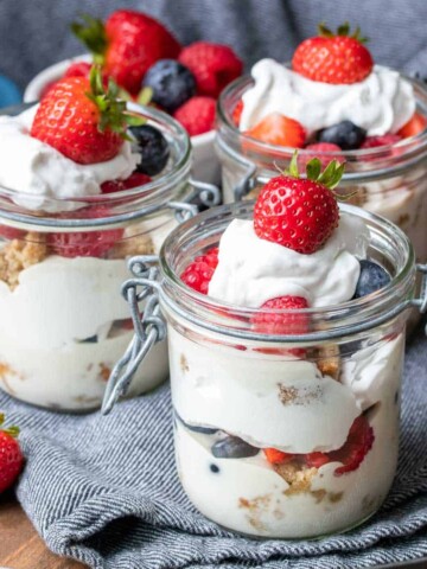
### How far back from the lens is the swirl of whipped cream located at (329, 100)?
1. 75 cm
2. 119 cm
1

### In this picture, how far from the camera is the metal wire bale clasp located at (141, 326)?
1. 102 cm
2. 233 cm
3. 67 cm
4. 154 cm
3

### Q: distance between the white bowl located at (199, 141) and the layered trifle dessert located at (285, 359)?
1. 21 cm
2. 11 cm
3. 41 cm
4. 79 cm
1

### Can you estimate how wide the layered trifle dessert located at (285, 359) actually is?
1. 4 cm
2. 2 cm
3. 15 cm
4. 8 cm
4

### What is the longest measurement of the swirl of whipped cream located at (329, 100)?
1. 44 cm
2. 13 cm
3. 24 cm
4. 7 cm
4

### At what distance from the camera does the whole strawberry located at (127, 45) appear?
1. 274 cm
2. 86 cm
3. 154 cm
2

### Measure the width of the whole strawberry located at (127, 45) from the image.
1. 2 cm
2. 3 cm
2

